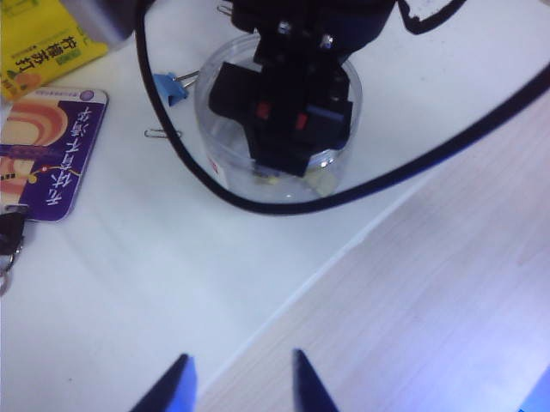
For the fingers to line up with the purple card, the hand should shift 16.3 cm to the left.
The z-distance from the camera to the purple card is 28.8 cm.
